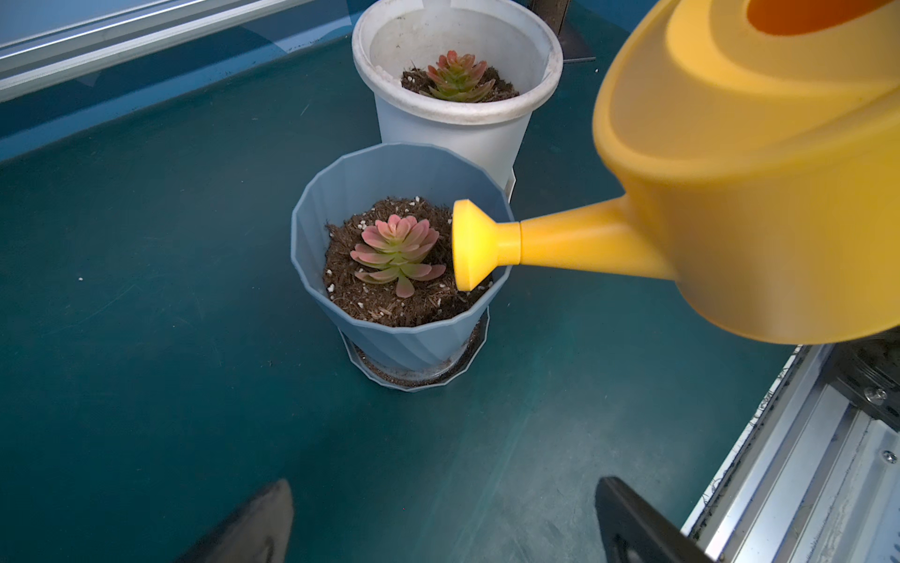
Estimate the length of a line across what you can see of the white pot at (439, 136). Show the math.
True size ≈ 15.0 cm
Opposite edges: (353, 32), (536, 108)
Apparent size = √((536 - 353)² + (108 - 32)²) = 198 px
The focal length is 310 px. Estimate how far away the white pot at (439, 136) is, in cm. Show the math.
Distance = focal length × true size / apparent size = 310 × 15.0 / 198 = 23.5 cm
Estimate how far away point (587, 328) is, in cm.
31.1
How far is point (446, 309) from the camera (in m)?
0.21
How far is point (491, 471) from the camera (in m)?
0.25
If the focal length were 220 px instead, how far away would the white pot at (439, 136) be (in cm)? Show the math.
Distance = focal length × true size / apparent size = 220 × 15.0 / 198 = 16.7 cm
